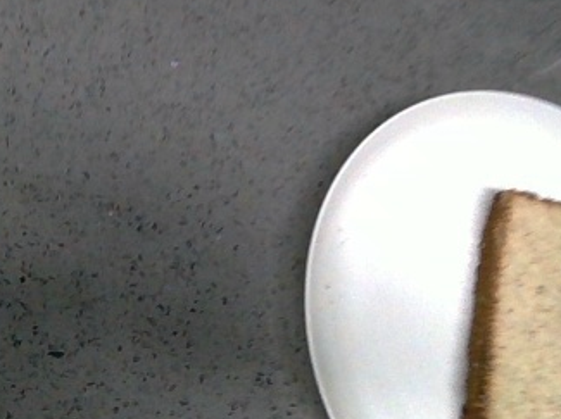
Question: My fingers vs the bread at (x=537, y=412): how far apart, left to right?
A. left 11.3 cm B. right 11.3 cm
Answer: B

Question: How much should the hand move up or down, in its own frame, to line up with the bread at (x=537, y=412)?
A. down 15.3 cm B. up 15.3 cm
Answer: A

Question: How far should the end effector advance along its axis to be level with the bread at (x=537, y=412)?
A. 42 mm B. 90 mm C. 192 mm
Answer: B

